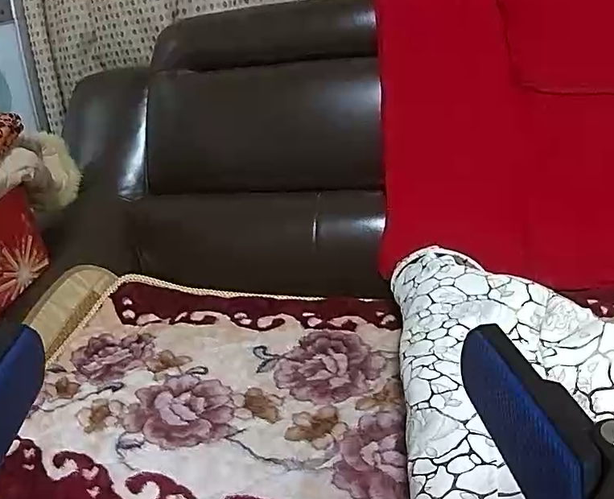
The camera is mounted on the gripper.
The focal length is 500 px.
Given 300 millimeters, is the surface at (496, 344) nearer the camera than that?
yes
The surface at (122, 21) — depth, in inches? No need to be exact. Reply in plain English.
Looking through the camera, the surface at (122, 21) is about 40 inches away.
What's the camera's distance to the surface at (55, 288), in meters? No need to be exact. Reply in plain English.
The distance from the camera to the surface at (55, 288) is 0.73 meters.
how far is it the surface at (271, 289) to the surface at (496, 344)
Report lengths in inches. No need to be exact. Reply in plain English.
A string stretched from the surface at (271, 289) to the surface at (496, 344) would measure 28 inches.
